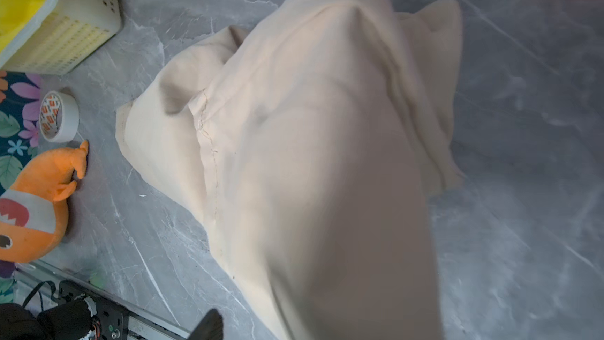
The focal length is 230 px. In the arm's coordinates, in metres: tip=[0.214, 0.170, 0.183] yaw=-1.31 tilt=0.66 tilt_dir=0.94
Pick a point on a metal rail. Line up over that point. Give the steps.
Metal rail: at (159, 334)
Where the gripper would land: (353, 241)
Offset right in the image ~ -0.295 m
Offset up in the image ~ -0.158 m
Image right, in the arm's axes = (cos(yaw), sin(yaw)) = (cos(-1.31), sin(-1.31)) = (0.258, -0.966)
Image up, in the arm's axes = (-sin(yaw), cos(yaw)) = (0.966, 0.258)
Move = offset right * image right + offset up * image up = -0.295 * (0.258, -0.966) + (-0.158) * (0.966, 0.258) = (-0.229, 0.244) m
New position = tip + move = (0.214, 0.170) + (-0.229, 0.244) = (-0.015, 0.414) m
Length of the move = sqrt((-0.229)**2 + 0.244**2) = 0.335 m
Already lined up (within 0.02 m)? 0.335 >= 0.02, so no
